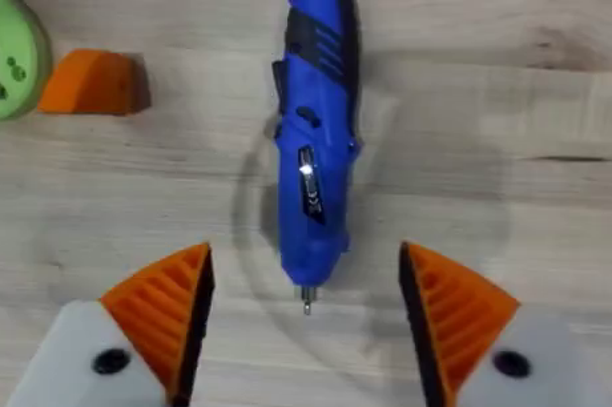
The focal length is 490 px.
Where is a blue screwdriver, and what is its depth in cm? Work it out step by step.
Location: (317, 71)
Edges: (280, 157), (355, 157)
Apparent size = 355 - 280 = 75 px
Actual size ≈ 4.9 cm
Depth = focal length × actual size / apparent size = 490 × 4.9 / 75 = 32.0 cm
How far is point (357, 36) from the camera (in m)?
0.307
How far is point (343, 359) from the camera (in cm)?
38.3
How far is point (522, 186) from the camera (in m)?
0.344
